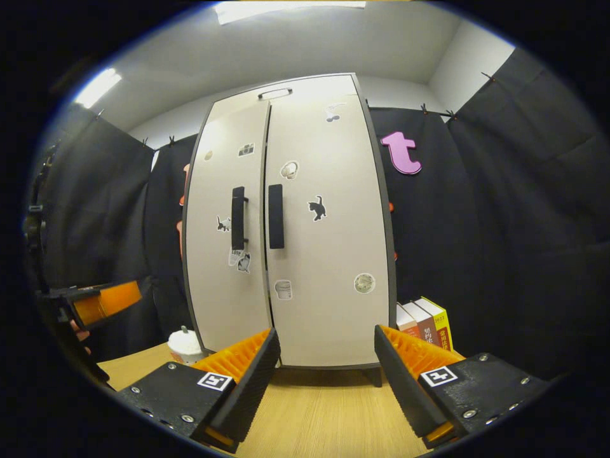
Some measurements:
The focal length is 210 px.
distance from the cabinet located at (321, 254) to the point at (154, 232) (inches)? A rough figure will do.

Somewhere around 33 inches.

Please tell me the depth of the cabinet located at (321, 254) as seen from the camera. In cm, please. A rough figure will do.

Roughly 41 centimetres from the viewpoint.

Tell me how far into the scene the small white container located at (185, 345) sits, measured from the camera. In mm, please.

Depth: 408 millimetres.

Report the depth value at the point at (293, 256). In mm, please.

Close to 417 millimetres.

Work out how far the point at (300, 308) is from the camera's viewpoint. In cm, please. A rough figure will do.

Roughly 40 centimetres from the viewpoint.

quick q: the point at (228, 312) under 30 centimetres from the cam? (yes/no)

no

